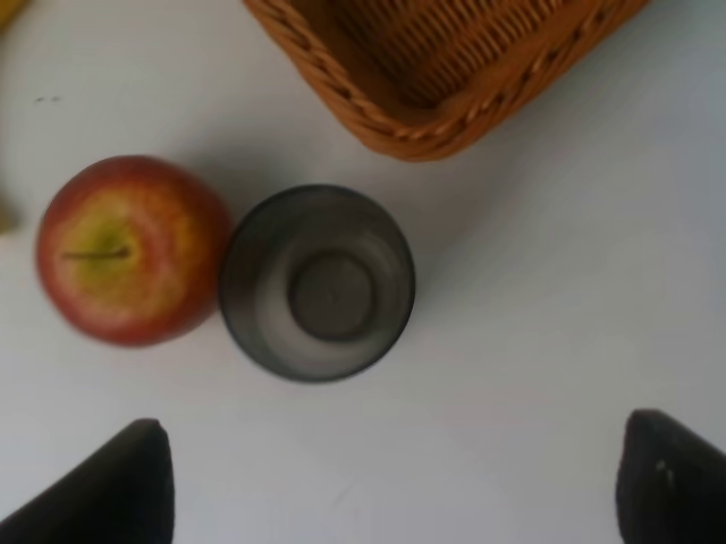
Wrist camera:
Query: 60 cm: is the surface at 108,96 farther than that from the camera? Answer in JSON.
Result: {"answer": false}
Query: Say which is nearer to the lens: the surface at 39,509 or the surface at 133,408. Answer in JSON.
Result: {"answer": "surface at 39,509"}
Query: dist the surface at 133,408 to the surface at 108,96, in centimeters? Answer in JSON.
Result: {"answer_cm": 15}
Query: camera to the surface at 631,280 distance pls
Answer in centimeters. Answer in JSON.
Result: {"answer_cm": 33}
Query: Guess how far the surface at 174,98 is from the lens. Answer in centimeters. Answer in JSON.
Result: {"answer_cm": 34}
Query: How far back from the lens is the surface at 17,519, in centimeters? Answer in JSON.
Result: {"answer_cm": 9}
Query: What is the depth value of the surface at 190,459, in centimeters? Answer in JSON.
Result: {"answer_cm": 33}
